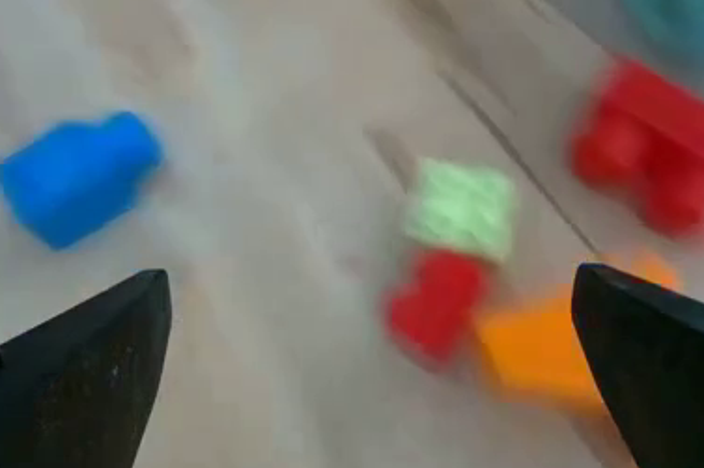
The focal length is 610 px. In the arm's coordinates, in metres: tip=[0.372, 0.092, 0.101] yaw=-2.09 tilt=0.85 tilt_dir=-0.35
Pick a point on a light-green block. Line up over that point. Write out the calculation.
Light-green block: pixel (464, 200)
Going straight down, the gripper lands at: (423, 399)
Error right in the picture ≈ 0.019 m
Error up in the picture ≈ 0.065 m
Picture right, in the arm's axes = (cos(yaw), sin(yaw)) = (cos(-2.09), sin(-2.09)) = (-0.496, -0.868)
Picture up, in the arm's axes = (-sin(yaw), cos(yaw)) = (0.868, -0.496)
Move = error right × picture right + error up × picture up = 0.019 × (-0.496, -0.868) + 0.065 × (0.868, -0.496) = (0.047, -0.049) m
Target = tip + move = (0.372, 0.092) + (0.047, -0.049) = (0.419, 0.043) m
Length of the move = √(0.047² + (-0.049)²) = 0.068 m
Already lined up (within 0.02 m)? 0.068 ≥ 0.02, so no
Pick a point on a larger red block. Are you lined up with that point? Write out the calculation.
Larger red block: pixel (661, 148)
Going straight down, the gripper lands at: (423, 399)
Error right in the picture ≈ 0.089 m
Error up in the picture ≈ 0.080 m
Picture right, in the arm's axes = (cos(yaw), sin(yaw)) = (cos(-2.09), sin(-2.09)) = (-0.496, -0.868)
Picture up, in the arm's axes = (-sin(yaw), cos(yaw)) = (0.868, -0.496)
Move = error right × picture right + error up × picture up = 0.089 × (-0.496, -0.868) + 0.080 × (0.868, -0.496) = (0.025, -0.117) m
Target = tip + move = (0.372, 0.092) + (0.025, -0.117) = (0.397, -0.025) m
Length of the move = √(0.025² + (-0.117)²) = 0.120 m
Lined up (within 0.02 m)? 0.120 ≥ 0.02, so no
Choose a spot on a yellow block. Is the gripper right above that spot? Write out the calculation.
Yellow block: pixel (533, 353)
Going straight down, the gripper lands at: (423, 399)
Error right in the picture ≈ 0.034 m
Error up in the picture ≈ 0.008 m
Picture right, in the arm's axes = (cos(yaw), sin(yaw)) = (cos(-2.09), sin(-2.09)) = (-0.496, -0.868)
Picture up, in the arm's axes = (-sin(yaw), cos(yaw)) = (0.868, -0.496)
Move = error right × picture right + error up × picture up = 0.034 × (-0.496, -0.868) + 0.008 × (0.868, -0.496) = (-0.010, -0.033) m
Target = tip + move = (0.372, 0.092) + (-0.010, -0.033) = (0.362, 0.059) m
Length of the move = √((-0.010)² + (-0.033)²) = 0.034 m
Lined up (within 0.02 m)? 0.034 ≥ 0.02, so no
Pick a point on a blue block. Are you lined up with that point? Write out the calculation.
Blue block: pixel (68, 179)
Going straight down, the gripper lands at: (423, 399)
Error right in the picture ≈ -0.126 m
Error up in the picture ≈ 0.077 m
Picture right, in the arm's axes = (cos(yaw), sin(yaw)) = (cos(-2.09), sin(-2.09)) = (-0.496, -0.868)
Picture up, in the arm's axes = (-sin(yaw), cos(yaw)) = (0.868, -0.496)
Move = error right × picture right + error up × picture up = -0.126 × (-0.496, -0.868) + 0.077 × (0.868, -0.496) = (0.129, 0.071) m
Target = tip + move = (0.372, 0.092) + (0.129, 0.071) = (0.501, 0.163) m
Length of the move = √(0.129² + 0.071²) = 0.147 m
Lined up (within 0.02 m)? 0.147 ≥ 0.02, so no
